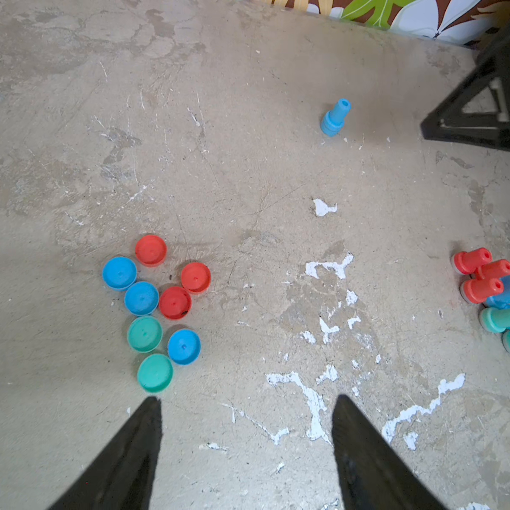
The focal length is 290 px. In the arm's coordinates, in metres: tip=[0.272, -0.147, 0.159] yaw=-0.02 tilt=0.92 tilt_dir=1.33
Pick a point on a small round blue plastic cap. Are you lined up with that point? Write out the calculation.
Small round blue plastic cap: pixel (184, 342)
Spot straight below the gripper: (199, 399)
Offset right in the image: about -0.016 m
Offset up in the image: about 0.039 m
Image right, in the arm's axes = (cos(yaw), sin(yaw)) = (cos(-0.02), sin(-0.02)) = (1.000, -0.020)
Image up, in the arm's axes = (-sin(yaw), cos(yaw)) = (0.020, 1.000)
Move = offset right * image right + offset up * image up = -0.016 * (1.000, -0.020) + 0.039 * (0.020, 1.000) = (-0.015, 0.039) m
Target = tip + move = (0.272, -0.147) + (-0.015, 0.039) = (0.257, -0.108) m
Distance to move = sqrt((-0.015)^2 + 0.039^2) = 0.042 m
Lined up (within 0.02 m)? 0.042 >= 0.02, so no
